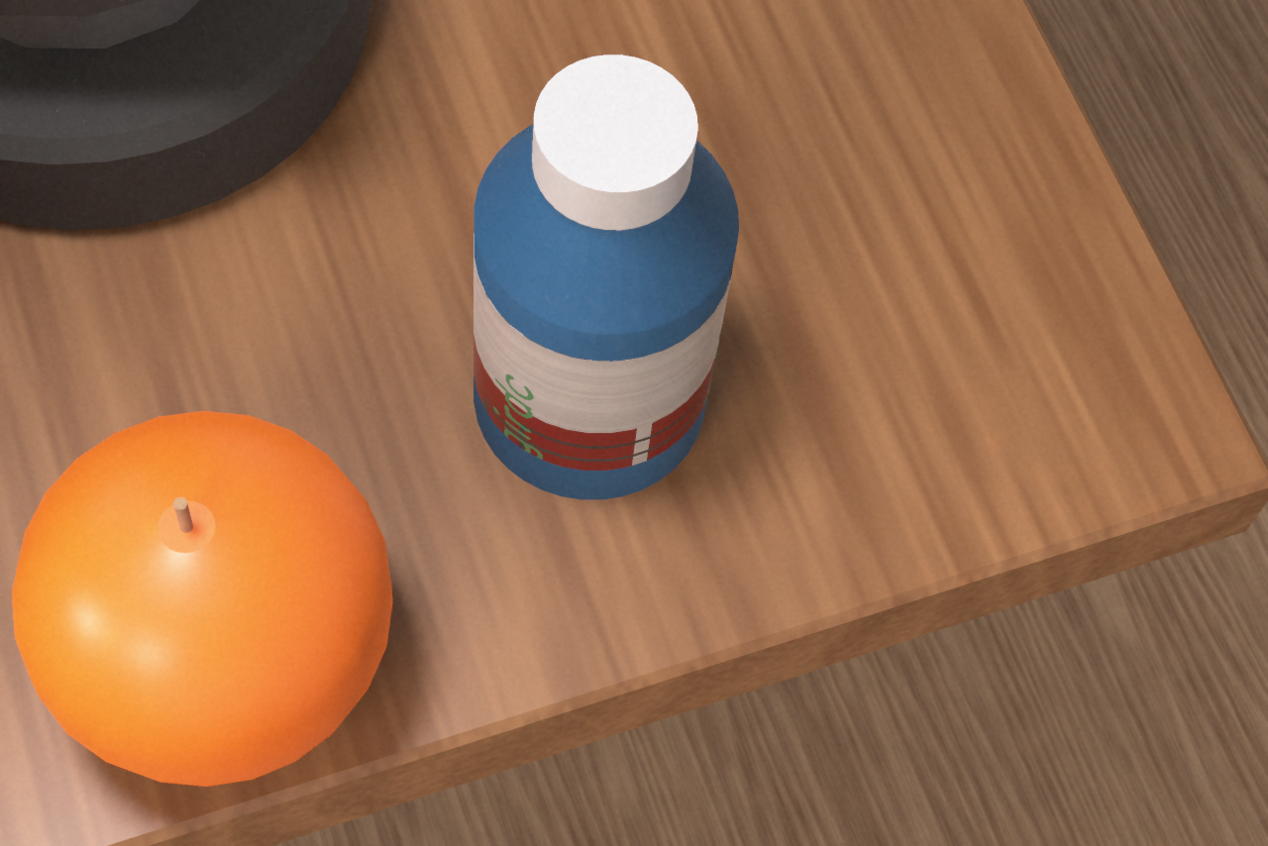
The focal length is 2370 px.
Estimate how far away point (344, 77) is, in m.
0.550
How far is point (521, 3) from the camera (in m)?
0.574
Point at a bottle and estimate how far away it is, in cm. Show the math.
Location: (600, 282)
Edge pixels: (474, 277), (730, 277)
Apparent size = 730 - 474 = 256 px
Actual size ≈ 5.0 cm
Distance = focal length * actual size / apparent size = 2370 * 5.0 / 256 = 46.3 cm
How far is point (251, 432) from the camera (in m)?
0.453
